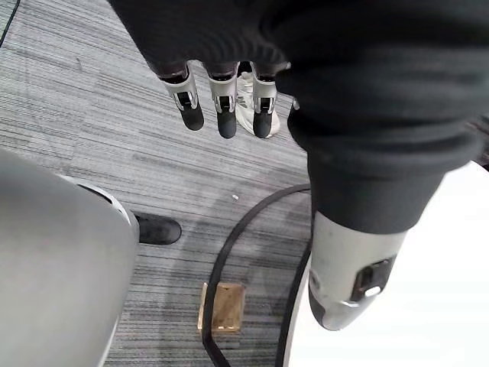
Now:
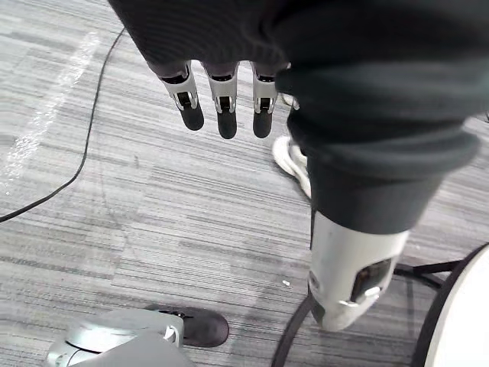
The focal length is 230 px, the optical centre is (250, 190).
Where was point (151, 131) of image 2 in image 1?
[94, 31]
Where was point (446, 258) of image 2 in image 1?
hidden
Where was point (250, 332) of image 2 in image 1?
[201, 234]
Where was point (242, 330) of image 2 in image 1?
[193, 233]
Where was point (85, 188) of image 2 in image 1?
[21, 90]
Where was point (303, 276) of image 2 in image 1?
[251, 193]
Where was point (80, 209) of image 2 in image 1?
[17, 113]
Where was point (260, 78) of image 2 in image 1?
on the gripper
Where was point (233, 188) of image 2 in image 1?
hidden
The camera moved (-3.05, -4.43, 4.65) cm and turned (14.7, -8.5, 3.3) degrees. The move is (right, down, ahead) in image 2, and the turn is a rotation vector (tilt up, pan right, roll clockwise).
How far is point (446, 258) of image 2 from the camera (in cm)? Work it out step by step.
Match in image 1: hidden, so can't triangulate
Estimated depth ~ 67.8 cm
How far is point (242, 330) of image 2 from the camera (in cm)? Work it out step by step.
Match in image 1: (193, 233)
Lens distortion: small
Corrected for the turn = (193, 233) rotated by (-14.7, 8.5, -3.3) degrees = (229, 299)
Parallax in y = 299 - 330 = -31 px
Pixels from centre = 299 - 190 = 109 px
Depth = (focal length * move down - pixels from centre * move ahead) / parallax = (230 * (-4.43) - 109 * 4.65) / (-31) = (-1018.9 - 506.85) / (-31) = -1525.75 / (-31) = 49.2 cm
